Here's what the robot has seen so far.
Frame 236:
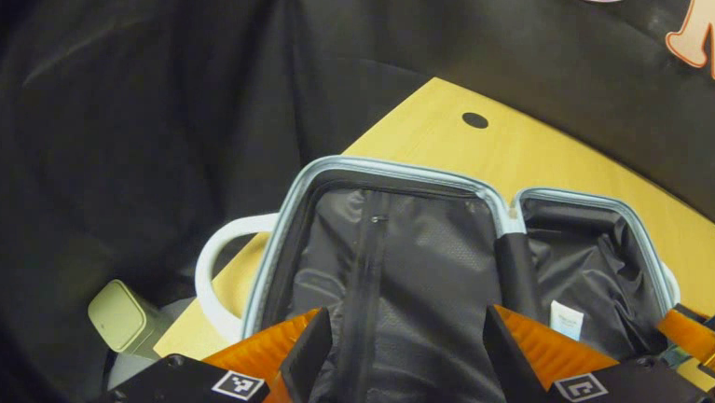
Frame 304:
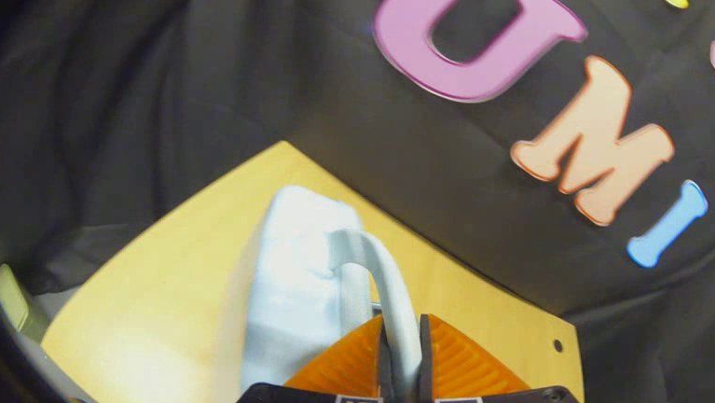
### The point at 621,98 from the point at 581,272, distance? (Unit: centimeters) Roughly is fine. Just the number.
51

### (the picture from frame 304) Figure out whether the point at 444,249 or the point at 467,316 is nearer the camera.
point at 467,316

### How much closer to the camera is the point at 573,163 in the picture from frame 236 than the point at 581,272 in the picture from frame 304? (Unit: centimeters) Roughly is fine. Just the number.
11

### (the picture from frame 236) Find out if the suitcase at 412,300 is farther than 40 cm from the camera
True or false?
False

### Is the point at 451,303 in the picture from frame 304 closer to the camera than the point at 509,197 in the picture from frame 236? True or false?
False

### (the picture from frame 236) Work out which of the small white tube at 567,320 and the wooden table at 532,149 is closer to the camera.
small white tube

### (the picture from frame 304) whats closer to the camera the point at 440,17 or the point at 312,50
point at 440,17

